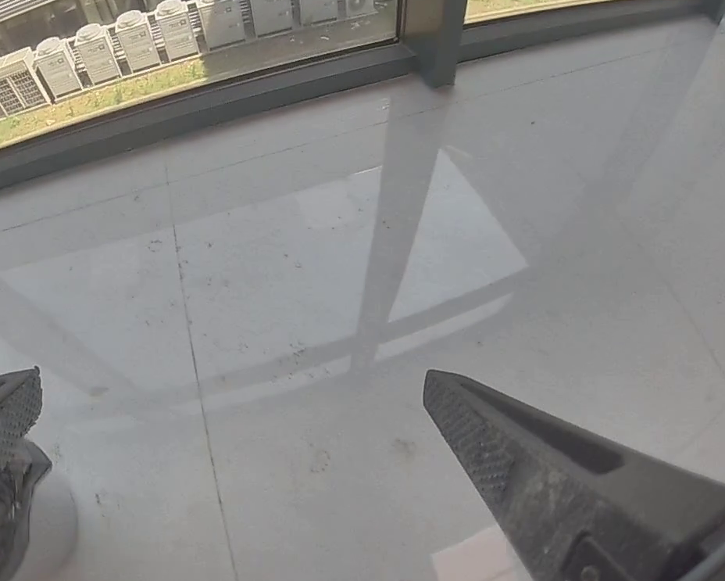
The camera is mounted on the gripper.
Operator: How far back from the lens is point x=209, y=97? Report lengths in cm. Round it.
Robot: The depth is 77cm.
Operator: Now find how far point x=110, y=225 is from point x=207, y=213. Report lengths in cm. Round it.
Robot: 20cm or so.
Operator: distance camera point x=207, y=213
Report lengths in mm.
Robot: That's 707mm.
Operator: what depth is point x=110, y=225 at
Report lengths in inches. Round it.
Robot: Approximately 27in.
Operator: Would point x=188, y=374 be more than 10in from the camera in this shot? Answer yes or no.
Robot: yes
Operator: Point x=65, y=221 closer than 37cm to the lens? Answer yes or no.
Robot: no
